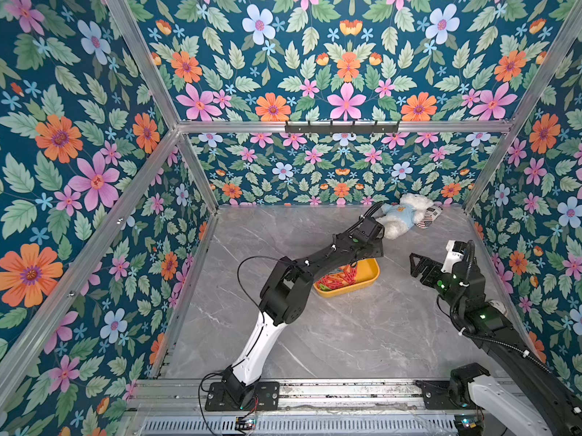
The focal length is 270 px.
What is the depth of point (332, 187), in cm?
118.1
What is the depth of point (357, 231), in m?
0.792
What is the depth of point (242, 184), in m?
1.160
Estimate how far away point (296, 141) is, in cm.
101.8
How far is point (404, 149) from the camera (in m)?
1.046
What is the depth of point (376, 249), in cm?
88.8
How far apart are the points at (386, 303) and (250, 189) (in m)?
0.754
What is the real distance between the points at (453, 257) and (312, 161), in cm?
65.4
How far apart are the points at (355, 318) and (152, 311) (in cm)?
66.2
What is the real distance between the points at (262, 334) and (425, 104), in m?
0.873
